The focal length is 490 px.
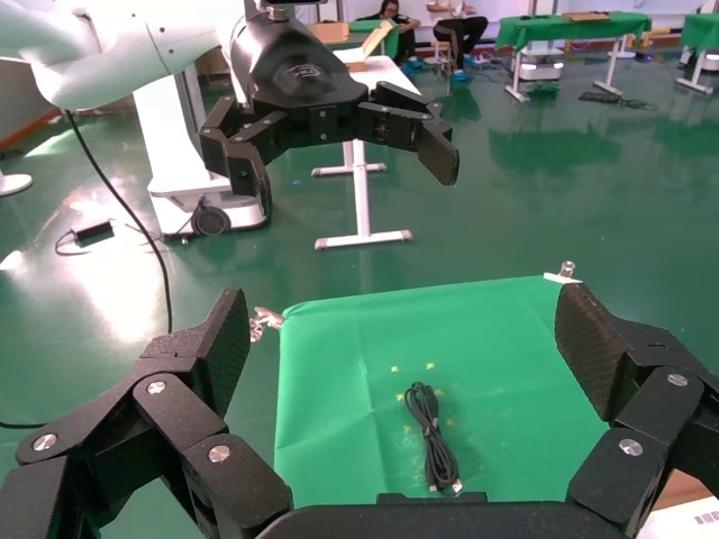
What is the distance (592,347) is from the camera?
0.12 meters

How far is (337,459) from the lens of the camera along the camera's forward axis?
2.173 ft

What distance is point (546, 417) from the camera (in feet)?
2.31

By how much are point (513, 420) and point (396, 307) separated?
1.058 feet

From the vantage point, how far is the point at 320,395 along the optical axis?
760 millimetres

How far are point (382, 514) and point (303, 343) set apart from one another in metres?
0.81

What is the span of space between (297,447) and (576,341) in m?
0.61

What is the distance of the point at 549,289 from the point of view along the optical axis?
967mm

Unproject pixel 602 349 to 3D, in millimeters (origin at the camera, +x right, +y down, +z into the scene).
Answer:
(60, 20, 119)

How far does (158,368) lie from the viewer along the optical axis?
0.11m

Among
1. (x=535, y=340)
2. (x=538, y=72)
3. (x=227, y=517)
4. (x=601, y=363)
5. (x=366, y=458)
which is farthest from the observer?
(x=538, y=72)

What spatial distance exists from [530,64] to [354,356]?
8.895ft

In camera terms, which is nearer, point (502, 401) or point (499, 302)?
point (502, 401)

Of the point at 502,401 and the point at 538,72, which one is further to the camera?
the point at 538,72

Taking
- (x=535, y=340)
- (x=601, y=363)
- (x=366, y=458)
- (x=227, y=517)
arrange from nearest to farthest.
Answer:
(x=227, y=517) < (x=601, y=363) < (x=366, y=458) < (x=535, y=340)

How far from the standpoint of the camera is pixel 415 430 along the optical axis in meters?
0.70

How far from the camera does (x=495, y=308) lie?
0.93m

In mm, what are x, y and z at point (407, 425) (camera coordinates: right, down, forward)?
(69, 225, 705)

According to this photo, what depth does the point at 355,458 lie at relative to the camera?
663mm

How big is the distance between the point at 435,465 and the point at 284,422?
22.8 centimetres

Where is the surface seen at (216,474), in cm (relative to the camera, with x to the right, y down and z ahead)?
(-2.3, 3.2, 7.7)

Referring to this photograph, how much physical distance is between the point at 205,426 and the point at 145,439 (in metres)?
0.02
